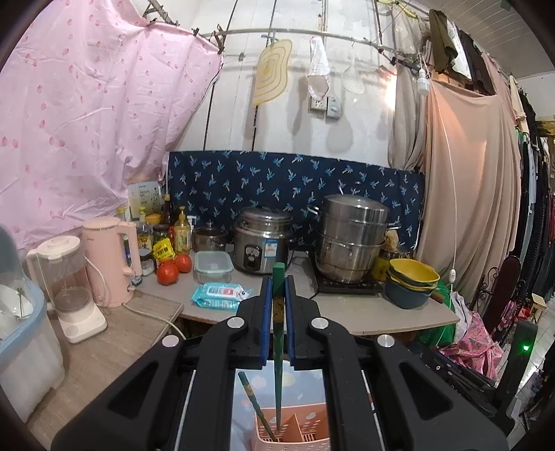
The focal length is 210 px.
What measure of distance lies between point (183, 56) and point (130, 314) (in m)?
1.11

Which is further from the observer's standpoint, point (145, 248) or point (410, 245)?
point (410, 245)

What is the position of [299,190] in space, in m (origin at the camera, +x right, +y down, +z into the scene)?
(0.107, -0.172, 1.065)

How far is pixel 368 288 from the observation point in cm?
77.6

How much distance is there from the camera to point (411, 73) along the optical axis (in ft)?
2.78

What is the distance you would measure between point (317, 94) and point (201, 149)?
711mm

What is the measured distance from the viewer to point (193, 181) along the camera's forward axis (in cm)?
108.5

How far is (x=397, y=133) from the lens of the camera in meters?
1.03

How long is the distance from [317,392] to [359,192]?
0.95 meters

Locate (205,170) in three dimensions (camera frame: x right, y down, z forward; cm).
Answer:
(-38.2, -29.1, 106.0)

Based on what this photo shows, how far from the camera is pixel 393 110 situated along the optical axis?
1062 millimetres

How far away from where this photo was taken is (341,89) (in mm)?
1040

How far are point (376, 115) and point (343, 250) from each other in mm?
900

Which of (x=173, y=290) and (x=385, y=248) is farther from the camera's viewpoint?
(x=385, y=248)

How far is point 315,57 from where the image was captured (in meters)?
0.80

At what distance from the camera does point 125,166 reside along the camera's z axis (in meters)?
0.74

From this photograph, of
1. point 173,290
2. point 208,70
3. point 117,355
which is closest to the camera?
point 117,355

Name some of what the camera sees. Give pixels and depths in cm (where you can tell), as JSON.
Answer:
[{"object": "green chopstick", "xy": [278, 347]}, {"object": "pink perforated utensil basket", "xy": [298, 442]}, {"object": "rice cooker", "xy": [262, 245], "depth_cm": 82.7}]
